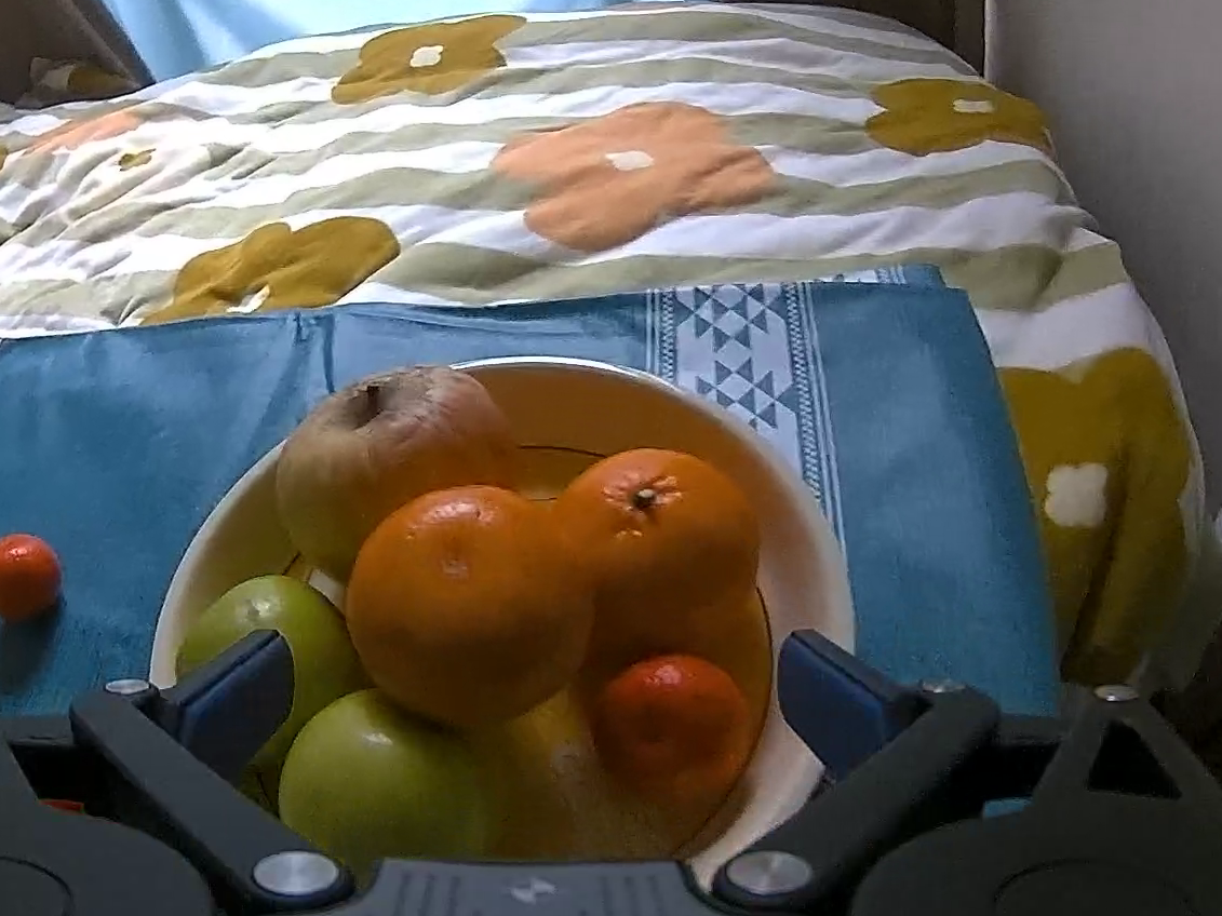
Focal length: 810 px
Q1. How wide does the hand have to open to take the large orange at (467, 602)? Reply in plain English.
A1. For the large orange at (467, 602), the width is 2.1 inches.

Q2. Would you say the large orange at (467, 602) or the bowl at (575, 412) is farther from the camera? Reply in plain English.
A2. Of the pair the large orange at (467, 602) and the bowl at (575, 412), the one farther out is the bowl.

